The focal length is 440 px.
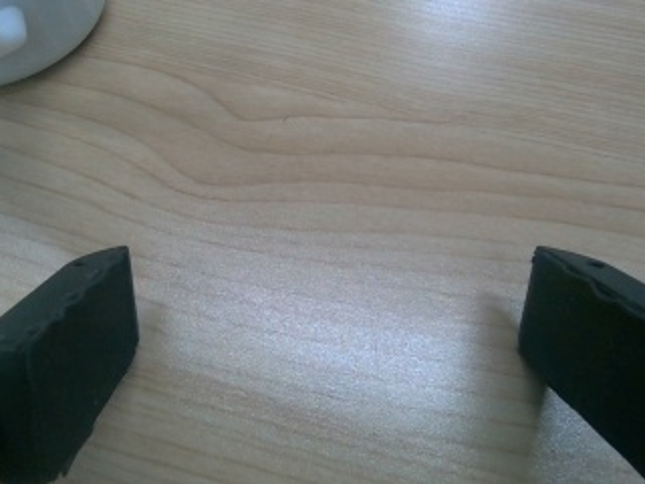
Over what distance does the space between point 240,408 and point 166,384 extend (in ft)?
0.058

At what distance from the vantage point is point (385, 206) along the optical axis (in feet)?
0.394

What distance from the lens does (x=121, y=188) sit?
0.116m

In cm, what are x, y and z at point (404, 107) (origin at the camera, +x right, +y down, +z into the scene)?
(2.5, -4.1, 13.6)

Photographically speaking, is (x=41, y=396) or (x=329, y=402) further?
(x=329, y=402)

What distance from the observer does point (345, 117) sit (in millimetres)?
133

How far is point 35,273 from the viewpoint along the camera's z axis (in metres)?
0.104

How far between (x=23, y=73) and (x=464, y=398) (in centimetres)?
15.3

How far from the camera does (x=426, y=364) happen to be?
0.103 meters

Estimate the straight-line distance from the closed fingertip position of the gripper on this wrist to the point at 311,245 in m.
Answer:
0.007

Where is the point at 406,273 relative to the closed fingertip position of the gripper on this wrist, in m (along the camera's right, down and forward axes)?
(0.021, 0.001, -0.001)

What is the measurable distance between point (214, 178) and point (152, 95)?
0.125 feet

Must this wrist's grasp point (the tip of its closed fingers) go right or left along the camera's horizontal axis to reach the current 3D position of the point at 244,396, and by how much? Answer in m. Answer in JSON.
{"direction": "left", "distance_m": 0.017}

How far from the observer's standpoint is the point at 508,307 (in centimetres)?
11.0

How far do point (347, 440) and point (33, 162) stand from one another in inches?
4.39

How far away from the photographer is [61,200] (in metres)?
0.113

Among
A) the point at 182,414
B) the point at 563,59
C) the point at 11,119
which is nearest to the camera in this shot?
the point at 182,414

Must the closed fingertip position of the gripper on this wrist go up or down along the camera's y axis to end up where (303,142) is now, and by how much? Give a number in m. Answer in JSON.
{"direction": "up", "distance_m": 0.035}

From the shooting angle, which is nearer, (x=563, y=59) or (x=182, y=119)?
(x=182, y=119)

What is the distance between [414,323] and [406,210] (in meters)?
0.031

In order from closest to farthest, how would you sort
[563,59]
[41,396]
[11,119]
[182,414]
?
[41,396] → [182,414] → [11,119] → [563,59]

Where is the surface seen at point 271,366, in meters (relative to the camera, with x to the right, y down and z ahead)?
(-0.012, 0.028, 0.099)

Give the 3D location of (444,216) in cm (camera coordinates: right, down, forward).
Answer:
(3.2, -0.7, 12.0)

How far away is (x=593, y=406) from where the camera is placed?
0.075 m

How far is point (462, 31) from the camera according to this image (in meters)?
0.152

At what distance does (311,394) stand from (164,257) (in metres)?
0.049

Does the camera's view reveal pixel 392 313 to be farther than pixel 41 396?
Yes
